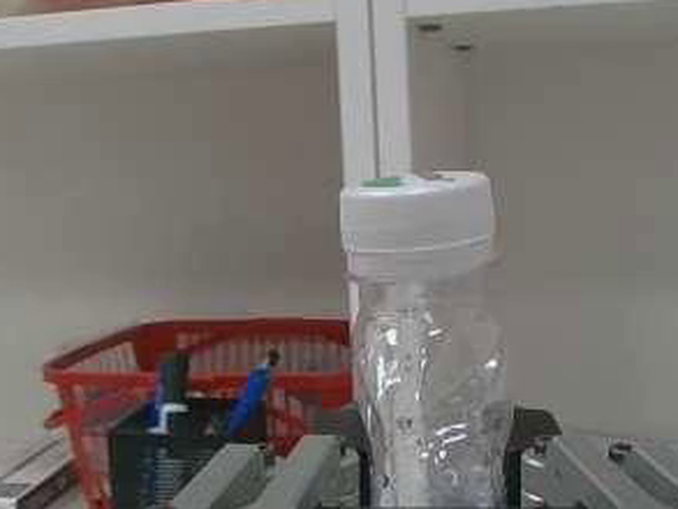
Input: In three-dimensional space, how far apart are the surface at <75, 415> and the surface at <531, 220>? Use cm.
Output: 36.7 cm
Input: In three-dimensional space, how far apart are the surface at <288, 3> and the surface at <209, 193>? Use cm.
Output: 30.9 cm
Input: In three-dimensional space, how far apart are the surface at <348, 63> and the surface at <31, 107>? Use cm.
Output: 42.9 cm
